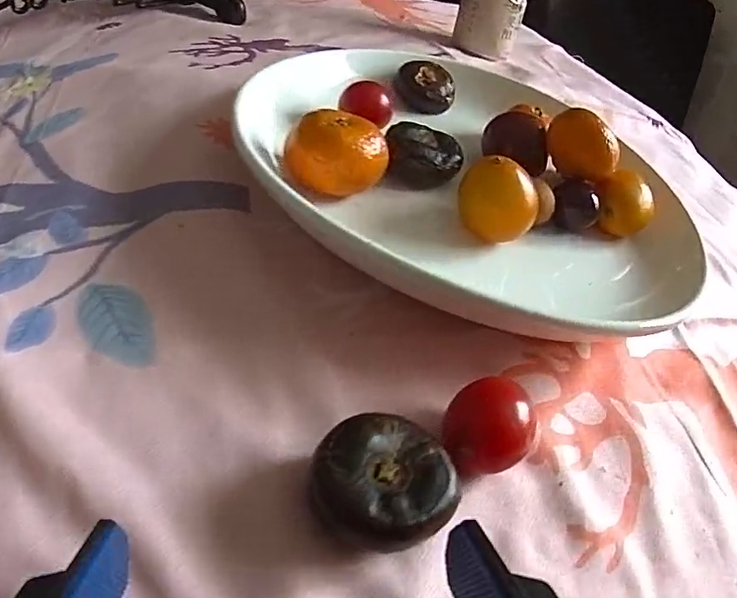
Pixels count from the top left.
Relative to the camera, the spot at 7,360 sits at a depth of 151 mm.
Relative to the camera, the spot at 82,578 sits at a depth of 77 mm.
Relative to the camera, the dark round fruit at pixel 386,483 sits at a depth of 132 mm.
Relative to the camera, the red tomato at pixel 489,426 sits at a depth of 151 mm.
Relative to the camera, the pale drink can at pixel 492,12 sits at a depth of 474 mm.
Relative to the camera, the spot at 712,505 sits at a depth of 172 mm.
